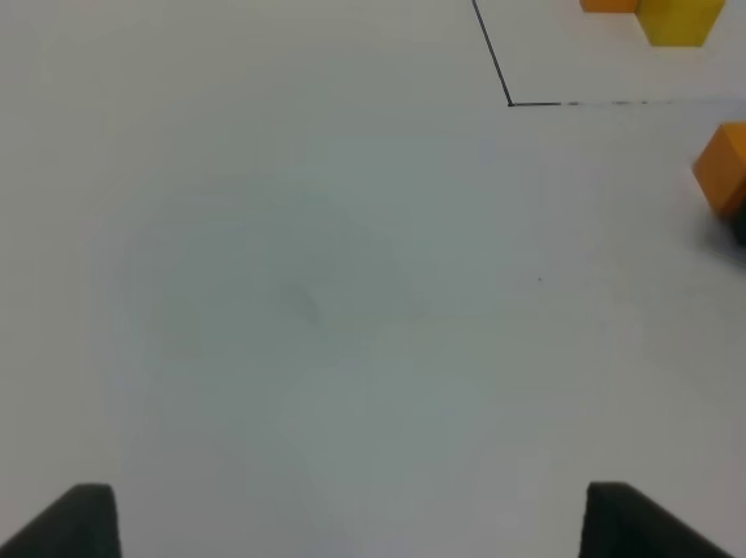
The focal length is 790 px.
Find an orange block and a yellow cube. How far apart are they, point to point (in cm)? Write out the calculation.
Orange block: at (721, 163), depth ~ 46.8 cm
Yellow cube: at (672, 22), depth ~ 54.6 cm
Offset across the image ~ 11.2 cm
Depth offset = 54.6 - 46.8 = 7.8 cm
Total distance = sqrt(offset across the image**2 + depth offset**2) = sqrt(11.2**2 + 7.8**2) = 13.6 cm
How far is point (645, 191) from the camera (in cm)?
47.8
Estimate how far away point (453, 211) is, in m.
0.456
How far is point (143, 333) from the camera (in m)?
0.391
